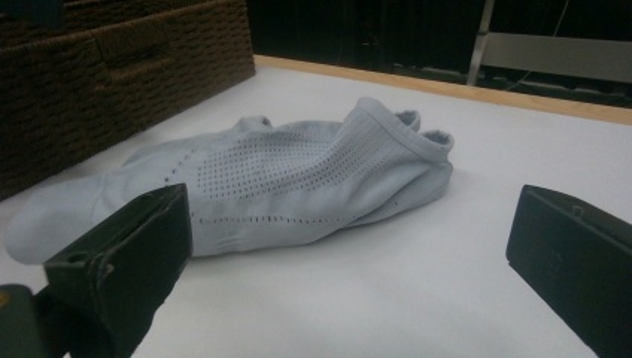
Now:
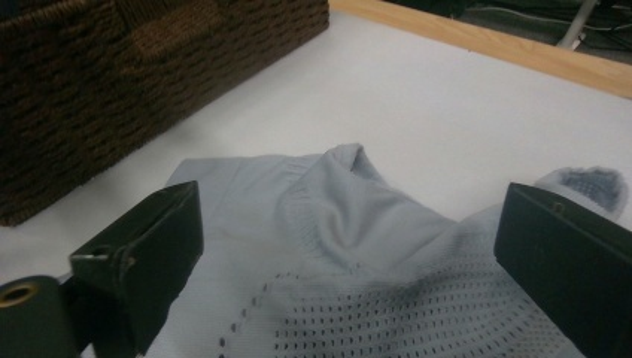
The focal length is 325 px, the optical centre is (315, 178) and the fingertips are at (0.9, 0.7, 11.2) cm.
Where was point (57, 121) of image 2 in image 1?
[43, 119]
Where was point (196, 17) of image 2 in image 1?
[152, 56]
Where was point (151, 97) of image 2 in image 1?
[116, 110]
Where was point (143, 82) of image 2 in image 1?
[111, 98]
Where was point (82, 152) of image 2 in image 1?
[59, 146]
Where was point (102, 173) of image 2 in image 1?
[72, 167]
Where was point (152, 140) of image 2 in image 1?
[115, 145]
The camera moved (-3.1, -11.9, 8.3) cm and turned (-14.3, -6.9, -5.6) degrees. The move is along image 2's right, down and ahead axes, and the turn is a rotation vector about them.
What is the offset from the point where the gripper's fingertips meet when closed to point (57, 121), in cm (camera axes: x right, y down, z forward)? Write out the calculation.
In image 1: (43, 119)
Lens distortion: small
Without the rotation = (43, 119) rotated by (14.3, 6.9, 5.6) degrees = (95, 14)
Disparity in y = 14 - 121 = -107 px
Pixels from centre = 14 - 178 = -164 px
Depth = (focal length · move down - pixels from centre · move ahead) / disparity = (325 · (-11.9) - (-164) · 8.3) / (-107) = (-3867.5 - (-1361.2)) / (-107) = -2506.3 / (-107) = 23.4 cm
Right of the camera ≈ -18.8 cm
Down from the camera ≈ -4.2 cm
Offset = (right, down, depth) - fingertips = (-18.8, -4.2, 23.4) - (0.9, 0.7, 11.2) = (-19.7, -4.9, 12.2) cm
Between the fingers? no
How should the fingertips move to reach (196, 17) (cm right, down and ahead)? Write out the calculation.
In image 1: (152, 56)
Lens distortion: small
Without the rotation = (152, 56) rotated by (14.3, 6.9, 5.6) degrees = (197, -54)
Disparity in y = -54 - 17 = -71 px
Pixels from centre = -54 - 178 = -232 px
Depth = (focal length · move down - pixels from centre · move ahead) / disparity = (325 · (-11.9) - (-232) · 8.3) / (-71) = (-3867.5 - (-1925.6)) / (-71) = -1941.9 / (-71) = 27.4 cm
Right of the camera ≈ -10.1 cm
Down from the camera ≈ -13.8 cm
Offset = (right, down, depth) - fingertips = (-10.1, -13.8, 27.4) - (0.9, 0.7, 11.2) = (-11.0, -14.5, 16.2) cm
Between the fingers? no
